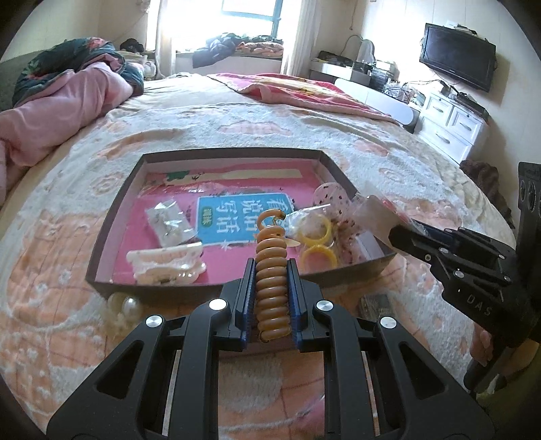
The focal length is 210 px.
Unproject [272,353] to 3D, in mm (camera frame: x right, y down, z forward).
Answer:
(2, 108, 139)

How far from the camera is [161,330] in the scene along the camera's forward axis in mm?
60

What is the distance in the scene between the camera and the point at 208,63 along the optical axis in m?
1.964

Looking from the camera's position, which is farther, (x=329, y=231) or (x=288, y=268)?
(x=329, y=231)

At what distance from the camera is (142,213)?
0.231m

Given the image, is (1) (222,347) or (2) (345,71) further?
(2) (345,71)

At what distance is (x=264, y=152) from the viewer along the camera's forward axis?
324mm

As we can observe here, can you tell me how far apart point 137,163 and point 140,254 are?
0.535 ft

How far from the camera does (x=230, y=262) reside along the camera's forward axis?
20.1 centimetres

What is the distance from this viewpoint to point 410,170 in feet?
1.416

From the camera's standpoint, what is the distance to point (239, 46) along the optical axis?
1987 millimetres

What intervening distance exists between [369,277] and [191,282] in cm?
18.0

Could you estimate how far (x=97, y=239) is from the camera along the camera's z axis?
5.87 inches

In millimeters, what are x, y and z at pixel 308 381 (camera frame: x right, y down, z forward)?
(29, 128, 121)

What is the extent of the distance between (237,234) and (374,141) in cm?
52.3

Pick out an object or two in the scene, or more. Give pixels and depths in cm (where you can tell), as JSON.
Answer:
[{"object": "white hair clip", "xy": [166, 264], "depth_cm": 15.5}, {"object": "orange coil hair tie", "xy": [271, 288]}, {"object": "small clear packet", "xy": [169, 222]}, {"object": "red blanket", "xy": [298, 95], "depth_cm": 73.5}, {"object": "brown box", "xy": [101, 237], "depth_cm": 15.6}, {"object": "blue label", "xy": [237, 217], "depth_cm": 24.4}]

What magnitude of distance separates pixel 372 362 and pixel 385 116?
1104 mm

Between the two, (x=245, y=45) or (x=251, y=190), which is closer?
(x=251, y=190)
